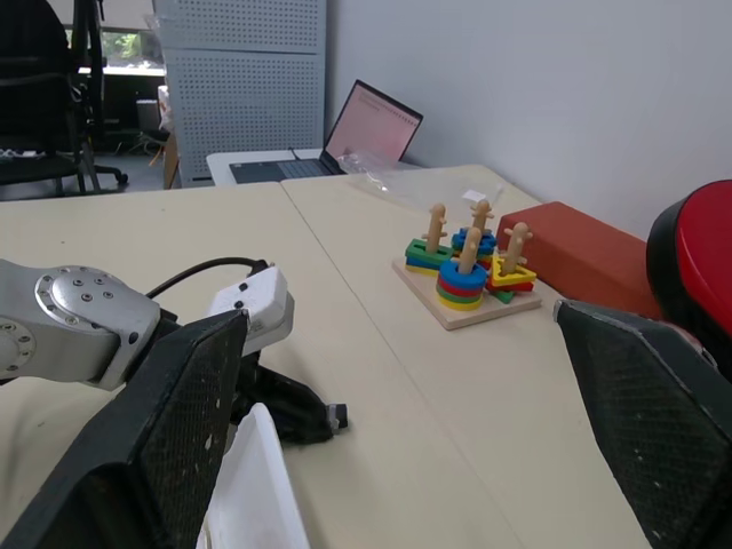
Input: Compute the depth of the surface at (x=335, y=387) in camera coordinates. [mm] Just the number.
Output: 374
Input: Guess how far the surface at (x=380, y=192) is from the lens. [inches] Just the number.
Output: 28.4
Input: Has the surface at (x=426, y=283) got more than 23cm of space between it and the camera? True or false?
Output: True
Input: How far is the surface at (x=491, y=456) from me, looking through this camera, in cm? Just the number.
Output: 33.4
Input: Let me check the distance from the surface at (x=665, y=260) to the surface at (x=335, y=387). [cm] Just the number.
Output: 31.7
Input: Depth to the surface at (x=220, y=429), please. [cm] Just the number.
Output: 8.4
